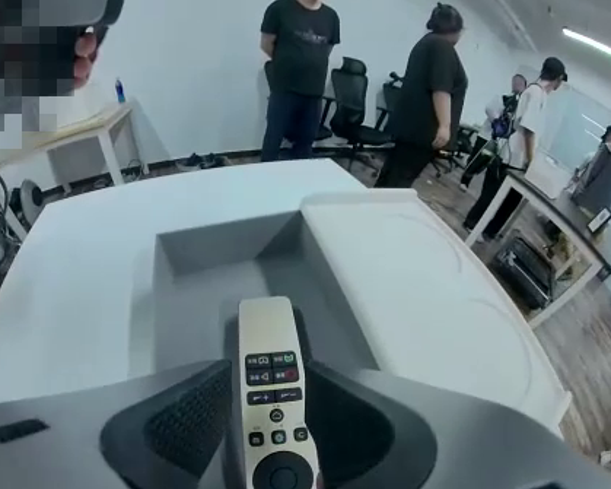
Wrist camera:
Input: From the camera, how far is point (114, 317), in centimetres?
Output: 16 centimetres
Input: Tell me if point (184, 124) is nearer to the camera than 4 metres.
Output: Yes
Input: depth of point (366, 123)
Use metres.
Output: 2.83 metres
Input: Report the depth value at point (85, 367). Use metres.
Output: 0.12 metres
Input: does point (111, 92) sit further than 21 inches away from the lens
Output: Yes
